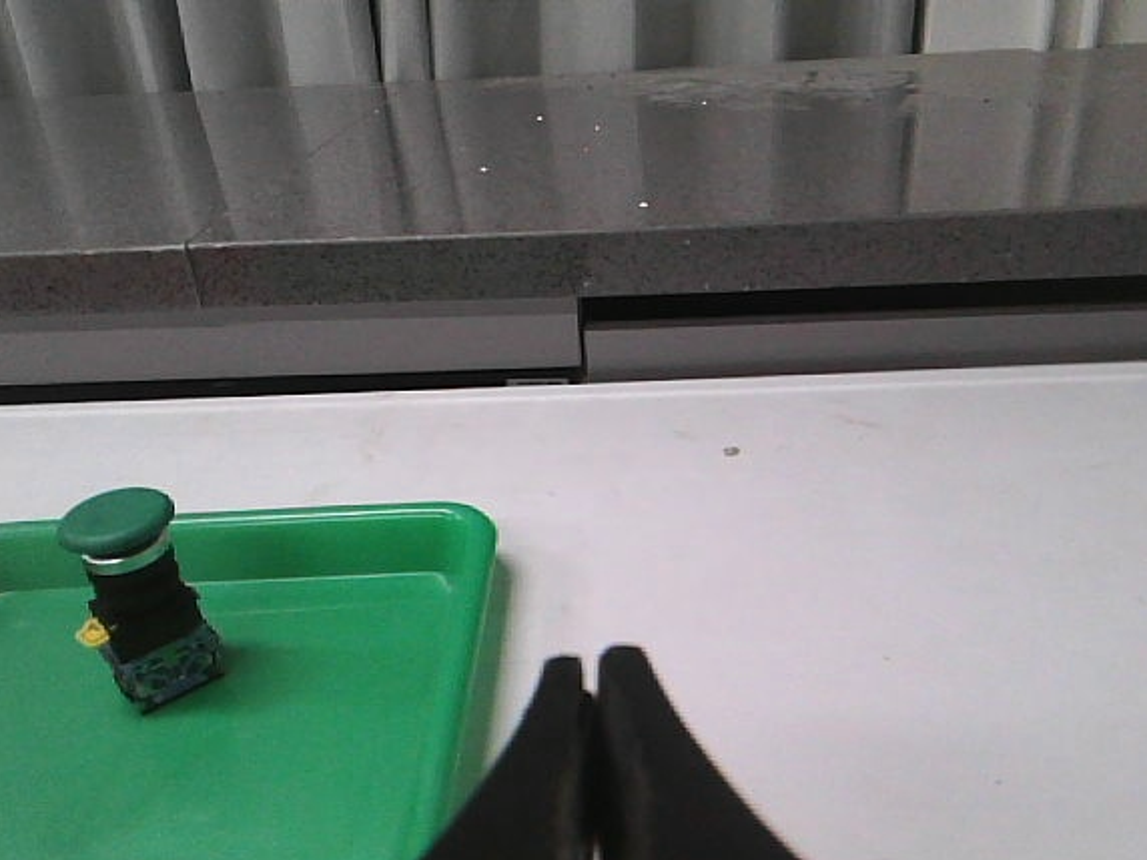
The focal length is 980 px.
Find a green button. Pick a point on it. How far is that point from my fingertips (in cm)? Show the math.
Where the fingertips would meet: at (607, 726), depth ≈ 11.7 cm
Green button: at (135, 598), depth ≈ 35.3 cm
Forward = object depth - fingertip depth = 35.3 - 11.7 = 23.6 cm
Right of the fingertips ≈ -16.7 cm
Down from the fingertips ≈ 1.8 cm
Total distance = √(forward² + right² + down²) = √(23.6² + (-16.7)² + 1.8²) = 29.0 cm
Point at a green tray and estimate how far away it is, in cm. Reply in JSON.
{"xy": [355, 804], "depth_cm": 32.8}
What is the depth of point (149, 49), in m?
1.143
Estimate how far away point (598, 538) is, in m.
0.457
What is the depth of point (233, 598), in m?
0.436
